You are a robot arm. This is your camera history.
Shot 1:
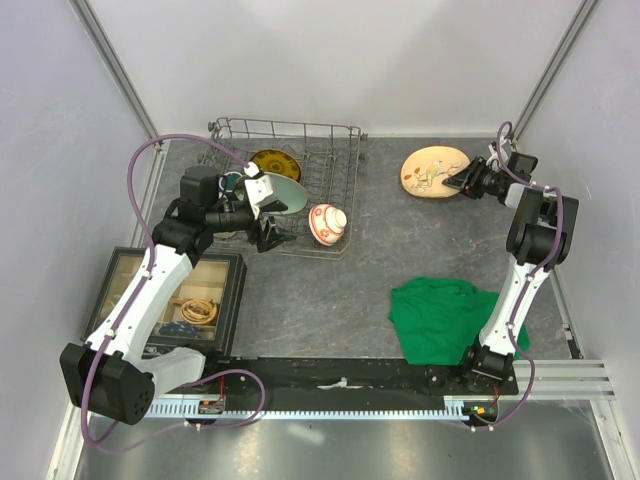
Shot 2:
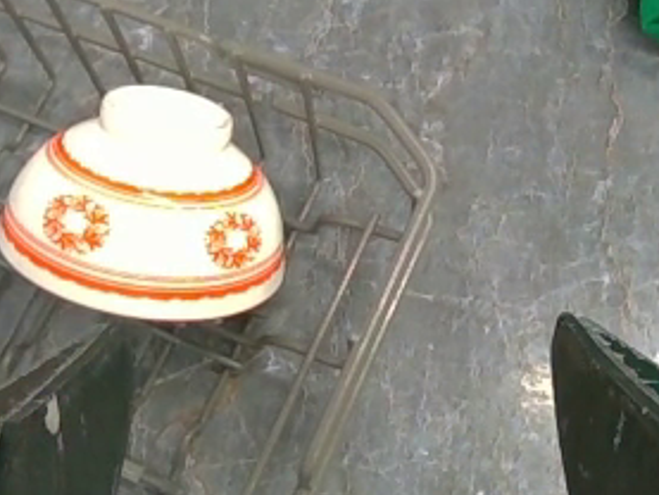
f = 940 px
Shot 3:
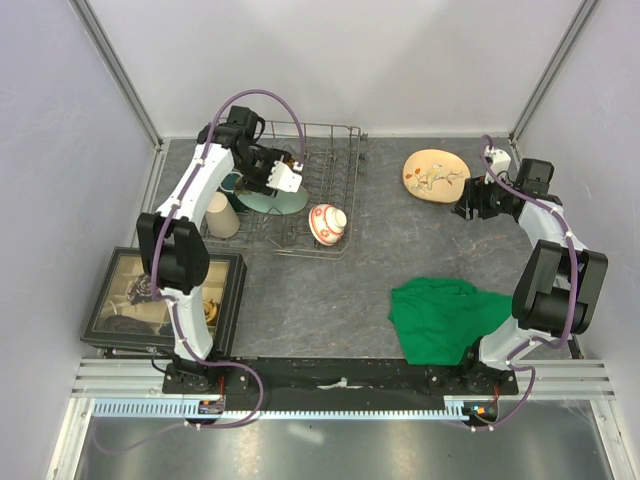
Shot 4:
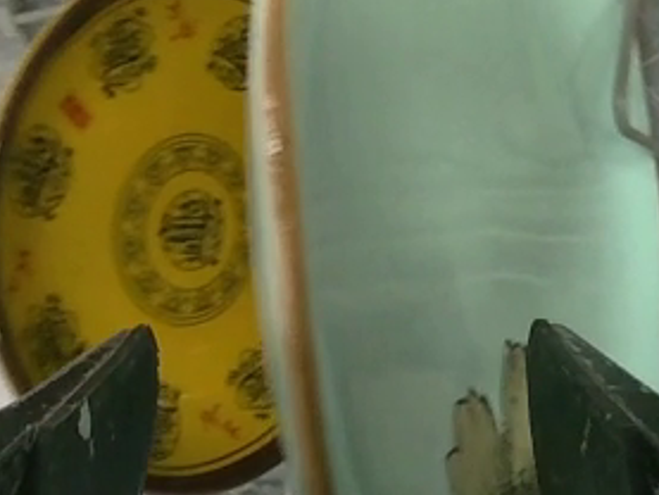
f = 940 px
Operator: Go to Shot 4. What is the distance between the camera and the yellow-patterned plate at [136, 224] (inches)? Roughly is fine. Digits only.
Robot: 10
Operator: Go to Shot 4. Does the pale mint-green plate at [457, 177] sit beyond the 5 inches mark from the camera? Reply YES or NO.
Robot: YES.
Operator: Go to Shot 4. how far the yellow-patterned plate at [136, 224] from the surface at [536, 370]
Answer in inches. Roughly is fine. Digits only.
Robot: 6
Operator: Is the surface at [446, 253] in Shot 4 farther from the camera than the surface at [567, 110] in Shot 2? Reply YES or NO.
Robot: NO.
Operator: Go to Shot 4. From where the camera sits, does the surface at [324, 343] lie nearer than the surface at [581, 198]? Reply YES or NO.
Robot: YES.
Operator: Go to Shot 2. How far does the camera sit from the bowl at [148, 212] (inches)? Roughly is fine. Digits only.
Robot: 13
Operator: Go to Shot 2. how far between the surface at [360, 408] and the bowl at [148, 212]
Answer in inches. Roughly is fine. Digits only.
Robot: 5
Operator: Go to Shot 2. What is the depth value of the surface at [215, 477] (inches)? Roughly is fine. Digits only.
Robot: 15
